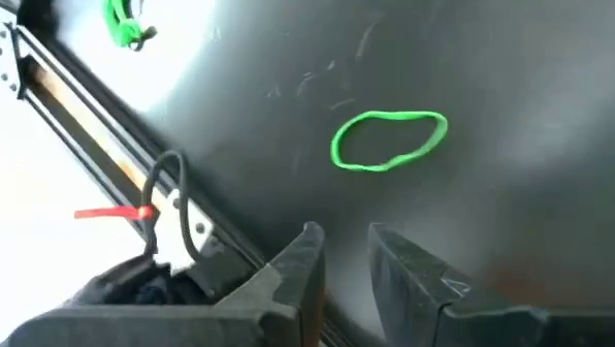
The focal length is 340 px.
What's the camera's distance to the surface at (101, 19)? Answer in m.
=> about 0.332 m
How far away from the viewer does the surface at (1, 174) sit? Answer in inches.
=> about 18.7 in
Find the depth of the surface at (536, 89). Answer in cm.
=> about 18.0 cm
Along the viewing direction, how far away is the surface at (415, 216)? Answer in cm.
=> about 22.1 cm
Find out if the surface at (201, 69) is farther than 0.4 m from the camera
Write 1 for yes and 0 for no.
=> 0
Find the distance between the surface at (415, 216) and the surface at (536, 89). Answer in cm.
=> about 10.1 cm
